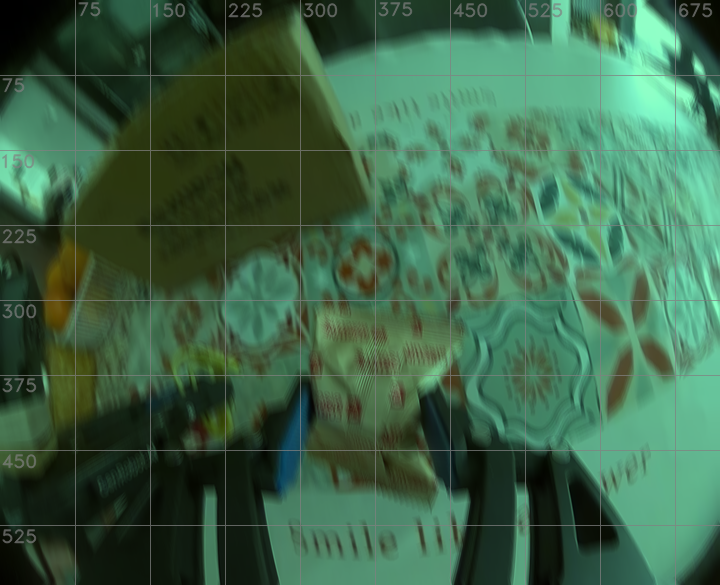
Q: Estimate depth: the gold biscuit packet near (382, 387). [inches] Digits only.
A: 3.9
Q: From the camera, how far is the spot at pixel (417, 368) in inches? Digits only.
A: 4.0
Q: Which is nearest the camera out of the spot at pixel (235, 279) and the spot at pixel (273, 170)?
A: spot at pixel (273, 170)
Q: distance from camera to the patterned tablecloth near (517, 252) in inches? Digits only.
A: 6.7
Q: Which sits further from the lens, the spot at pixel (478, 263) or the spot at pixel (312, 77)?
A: spot at pixel (478, 263)
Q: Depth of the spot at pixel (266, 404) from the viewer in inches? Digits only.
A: 7.4
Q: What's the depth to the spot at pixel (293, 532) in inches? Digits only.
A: 6.0
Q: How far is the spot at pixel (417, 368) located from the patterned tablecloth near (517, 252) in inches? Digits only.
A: 5.0
